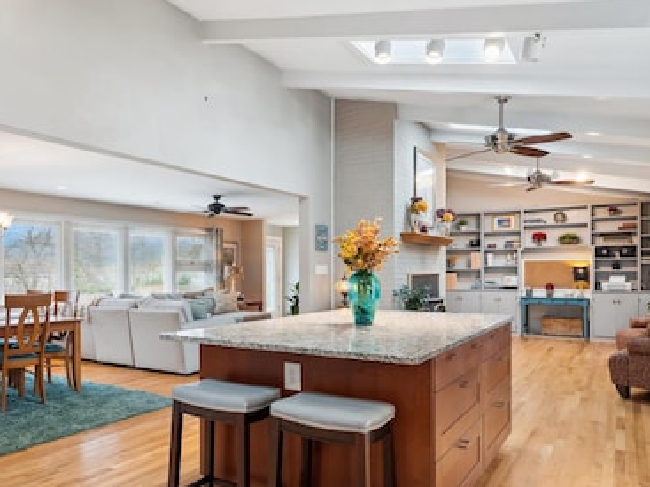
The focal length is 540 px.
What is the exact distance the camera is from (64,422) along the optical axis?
3.87 m

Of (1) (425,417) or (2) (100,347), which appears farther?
(2) (100,347)

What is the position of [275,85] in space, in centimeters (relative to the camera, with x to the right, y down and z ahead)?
(-52, -155, 549)

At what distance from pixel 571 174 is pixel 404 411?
329 inches

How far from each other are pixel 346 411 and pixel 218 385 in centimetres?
69

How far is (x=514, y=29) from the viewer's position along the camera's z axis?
3583 millimetres

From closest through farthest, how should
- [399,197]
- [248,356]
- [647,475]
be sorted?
[248,356] < [647,475] < [399,197]

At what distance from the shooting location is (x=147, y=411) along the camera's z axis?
14.1ft

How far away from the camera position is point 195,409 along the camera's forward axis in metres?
2.30

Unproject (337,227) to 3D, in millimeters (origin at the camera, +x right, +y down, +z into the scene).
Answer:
(120, -180, 6743)

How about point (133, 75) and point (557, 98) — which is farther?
point (557, 98)

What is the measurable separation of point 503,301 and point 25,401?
847cm

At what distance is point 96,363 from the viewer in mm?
6468

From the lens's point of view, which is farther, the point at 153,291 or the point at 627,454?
the point at 153,291

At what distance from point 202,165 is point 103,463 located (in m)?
2.38

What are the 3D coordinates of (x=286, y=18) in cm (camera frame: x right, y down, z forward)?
(-31, -162, 407)

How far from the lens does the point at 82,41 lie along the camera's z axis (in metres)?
3.33

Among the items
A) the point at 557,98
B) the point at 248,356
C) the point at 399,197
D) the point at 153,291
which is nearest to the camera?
the point at 248,356

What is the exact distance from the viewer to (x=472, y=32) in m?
3.70

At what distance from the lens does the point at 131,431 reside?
379 cm

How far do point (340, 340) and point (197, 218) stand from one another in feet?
29.2

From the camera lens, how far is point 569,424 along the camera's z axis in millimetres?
4421

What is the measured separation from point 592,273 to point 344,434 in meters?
9.39
